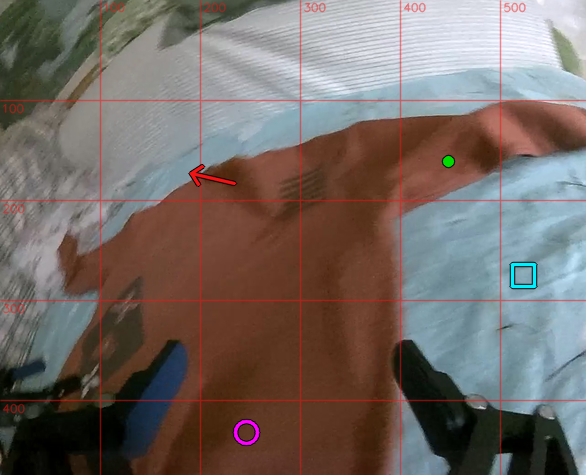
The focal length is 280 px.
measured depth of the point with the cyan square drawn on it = 0.156 m
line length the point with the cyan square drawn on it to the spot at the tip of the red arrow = 0.668 m
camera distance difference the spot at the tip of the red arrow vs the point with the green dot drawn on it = 0.388 m
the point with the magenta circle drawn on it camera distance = 0.163 m
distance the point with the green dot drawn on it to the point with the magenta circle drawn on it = 0.310 m
